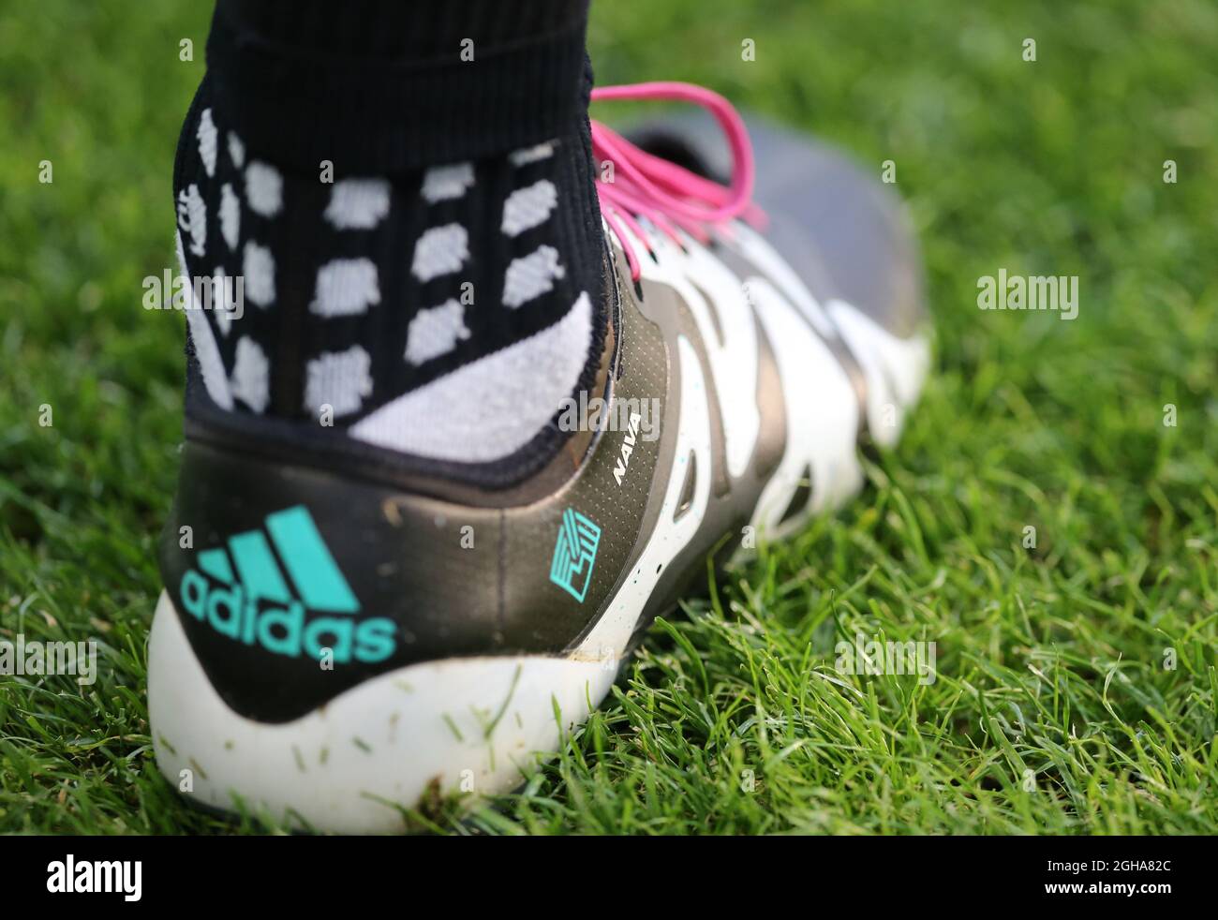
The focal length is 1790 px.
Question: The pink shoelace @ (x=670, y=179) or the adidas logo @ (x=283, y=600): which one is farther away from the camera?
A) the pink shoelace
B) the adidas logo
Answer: A

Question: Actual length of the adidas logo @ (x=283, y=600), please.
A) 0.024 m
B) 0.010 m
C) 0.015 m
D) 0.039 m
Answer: D

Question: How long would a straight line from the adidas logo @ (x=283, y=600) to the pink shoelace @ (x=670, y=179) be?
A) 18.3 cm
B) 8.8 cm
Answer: A

